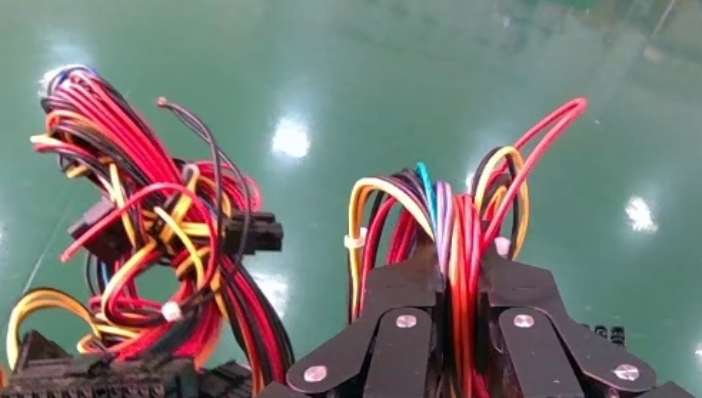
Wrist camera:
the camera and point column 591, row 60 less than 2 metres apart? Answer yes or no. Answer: No
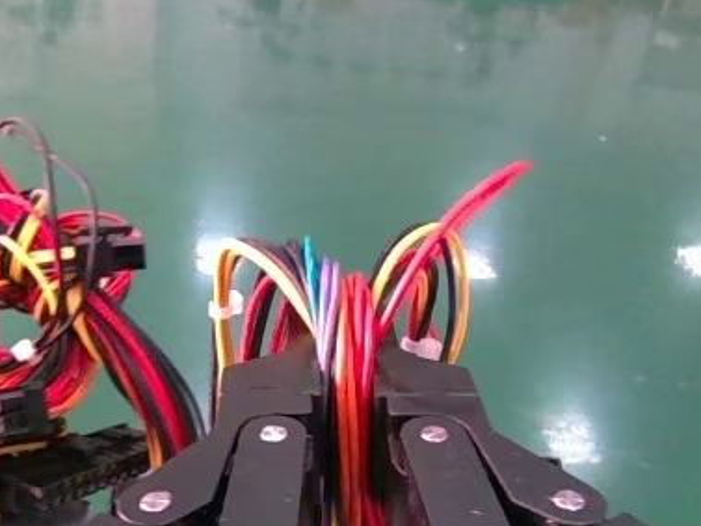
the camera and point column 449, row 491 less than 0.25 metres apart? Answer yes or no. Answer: Yes
